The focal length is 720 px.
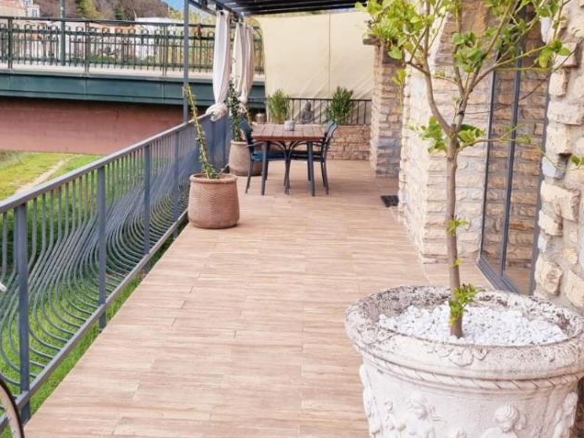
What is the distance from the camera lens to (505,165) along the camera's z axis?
5.69m

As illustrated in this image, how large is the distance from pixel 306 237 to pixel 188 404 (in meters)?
3.76

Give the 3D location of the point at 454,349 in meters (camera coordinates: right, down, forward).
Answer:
(0.48, 0.38, 2.19)

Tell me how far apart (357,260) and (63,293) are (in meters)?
2.93

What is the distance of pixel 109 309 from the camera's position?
16.2ft

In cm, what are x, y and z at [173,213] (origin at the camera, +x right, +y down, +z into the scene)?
(-122, -6, 729)

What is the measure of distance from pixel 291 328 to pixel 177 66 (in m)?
7.99

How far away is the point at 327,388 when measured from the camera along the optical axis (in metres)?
3.80

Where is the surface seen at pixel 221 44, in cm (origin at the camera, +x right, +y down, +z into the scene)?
(-95, -233, 937)

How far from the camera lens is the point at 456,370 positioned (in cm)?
216

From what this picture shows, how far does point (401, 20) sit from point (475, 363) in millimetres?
1092

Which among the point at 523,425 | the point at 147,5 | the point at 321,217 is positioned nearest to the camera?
the point at 523,425

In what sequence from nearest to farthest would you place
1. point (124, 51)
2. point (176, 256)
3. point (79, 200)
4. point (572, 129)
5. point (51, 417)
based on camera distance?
point (572, 129)
point (51, 417)
point (79, 200)
point (176, 256)
point (124, 51)

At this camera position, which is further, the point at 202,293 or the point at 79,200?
the point at 202,293

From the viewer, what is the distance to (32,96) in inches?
440

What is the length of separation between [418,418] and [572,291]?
870 millimetres

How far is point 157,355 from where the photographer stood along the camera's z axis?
4088 mm

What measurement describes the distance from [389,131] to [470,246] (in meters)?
5.35

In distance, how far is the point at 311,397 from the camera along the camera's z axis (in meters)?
3.70

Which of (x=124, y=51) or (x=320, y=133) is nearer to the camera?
(x=320, y=133)

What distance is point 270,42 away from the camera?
1314 centimetres

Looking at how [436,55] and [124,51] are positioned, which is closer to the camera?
[436,55]

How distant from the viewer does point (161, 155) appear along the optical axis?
653 centimetres
